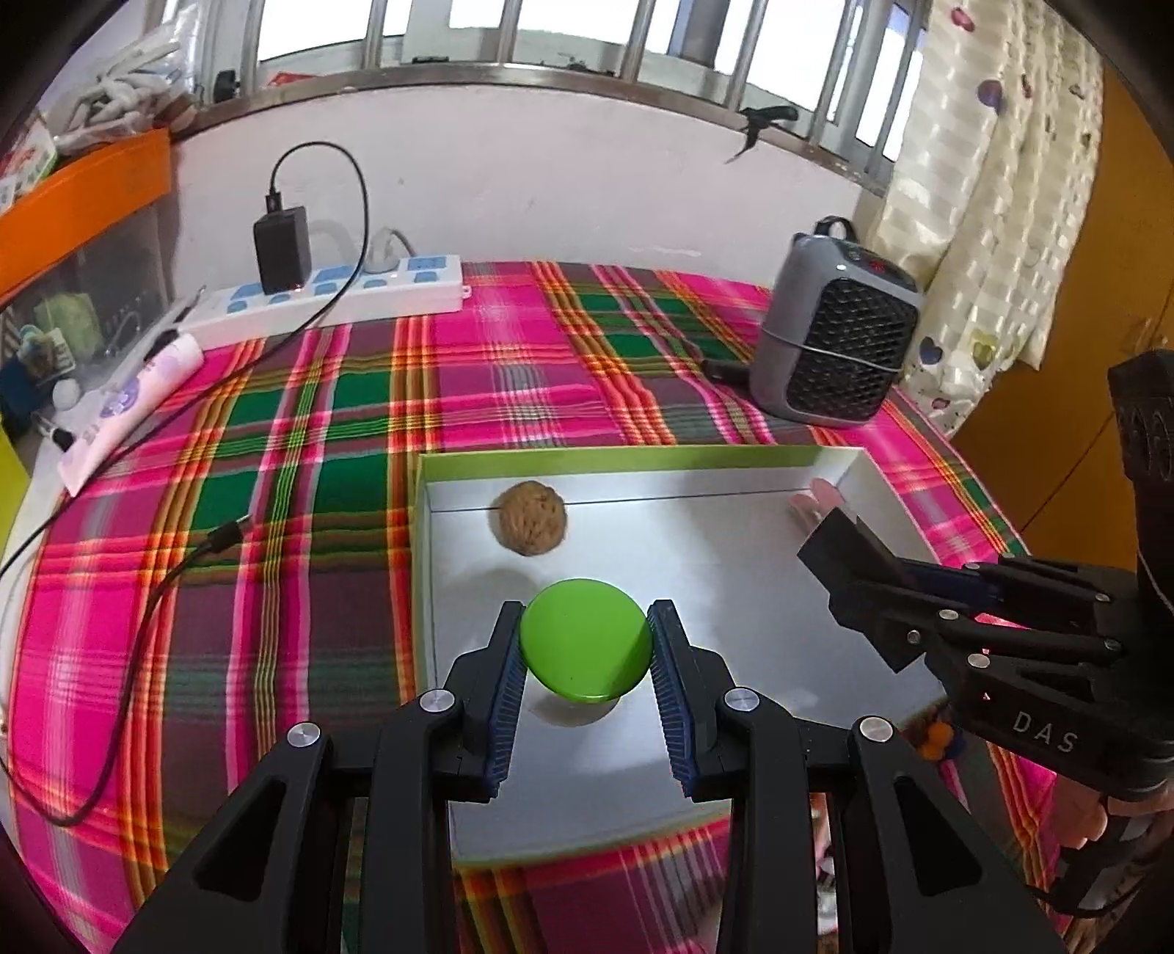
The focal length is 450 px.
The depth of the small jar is 10.3 cm.
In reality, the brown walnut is 2.6 cm wide.
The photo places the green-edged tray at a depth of 19.7 cm.
